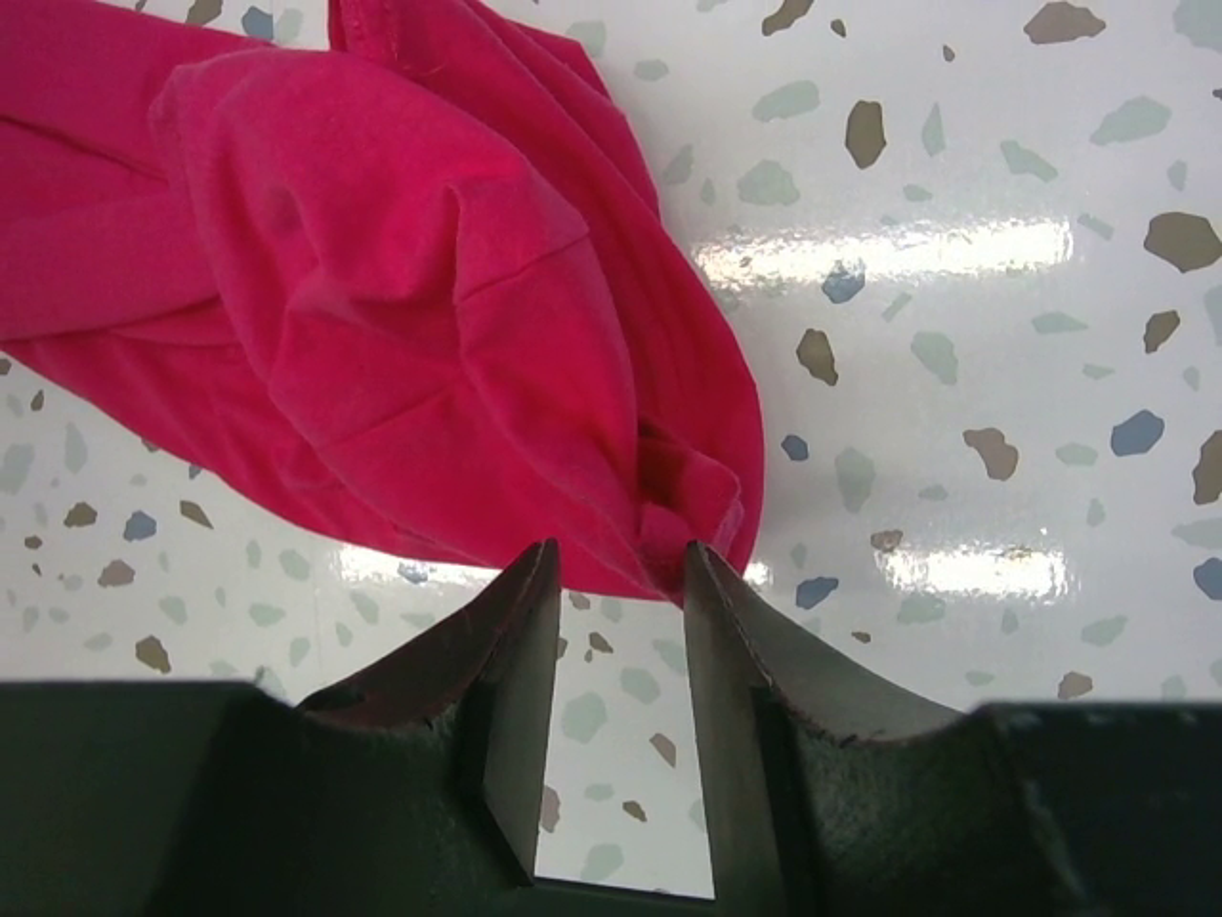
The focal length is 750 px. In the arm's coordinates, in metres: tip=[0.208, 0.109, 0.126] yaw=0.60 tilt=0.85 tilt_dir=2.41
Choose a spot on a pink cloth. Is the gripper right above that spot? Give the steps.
Pink cloth: pixel (371, 276)
Where the gripper would land: (650, 541)
Error right in the image ≈ -0.072 m
Error up in the image ≈ 0.064 m
Image right, in the arm's axes = (cos(yaw), sin(yaw)) = (cos(0.60), sin(0.60)) = (0.825, 0.565)
Image up, in the arm's axes = (-sin(yaw), cos(yaw)) = (-0.565, 0.825)
Move = error right × image right + error up × image up = -0.072 × (0.825, 0.565) + 0.064 × (-0.565, 0.825) = (-0.096, 0.012) m
Target = tip + move = (0.208, 0.109) + (-0.096, 0.012) = (0.112, 0.121) m
Distance to move = √((-0.096)² + 0.012²) = 0.097 m
Lined up (within 0.02 m)? 0.097 ≥ 0.02, so no
